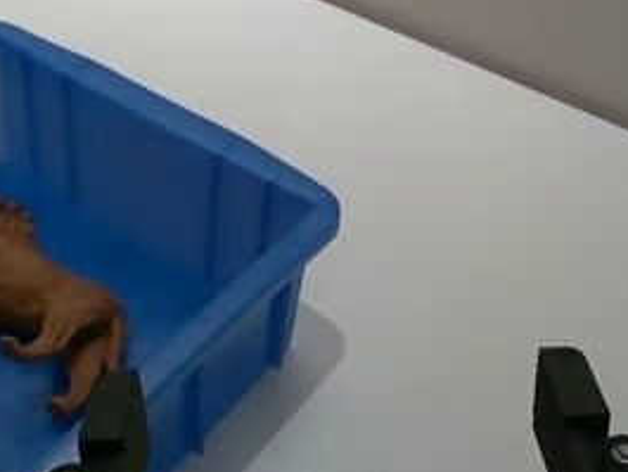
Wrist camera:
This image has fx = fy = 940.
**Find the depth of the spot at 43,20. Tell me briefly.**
Roughly 19.8in.

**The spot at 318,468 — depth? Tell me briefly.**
I'd estimate 12.8in.

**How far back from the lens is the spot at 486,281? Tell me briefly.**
Looks like 15.7in.

